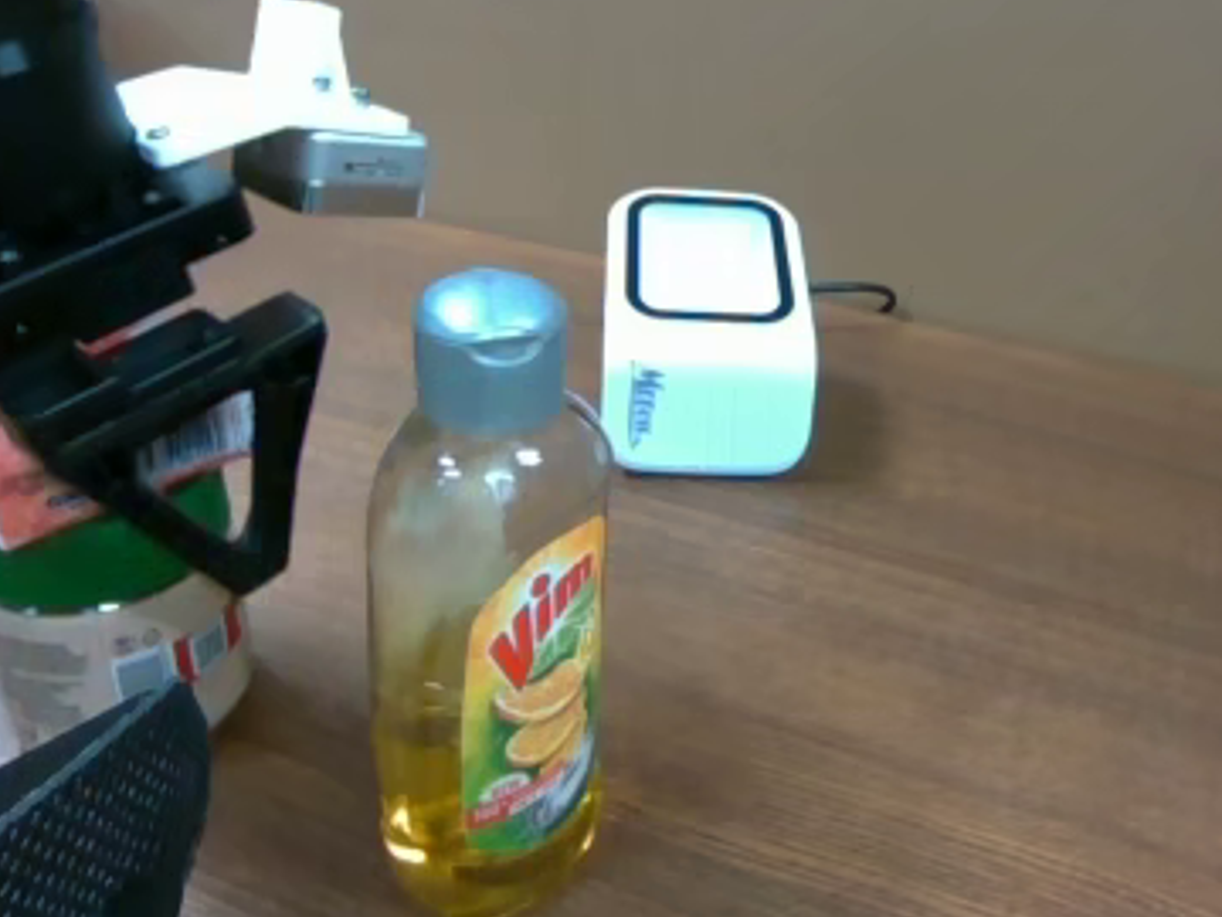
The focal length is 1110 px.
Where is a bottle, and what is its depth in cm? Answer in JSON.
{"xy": [490, 483], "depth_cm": 22.9}
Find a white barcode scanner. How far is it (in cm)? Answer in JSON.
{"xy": [707, 392], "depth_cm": 45.5}
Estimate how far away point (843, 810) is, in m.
0.32
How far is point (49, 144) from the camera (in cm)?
23.1
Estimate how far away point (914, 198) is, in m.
0.61
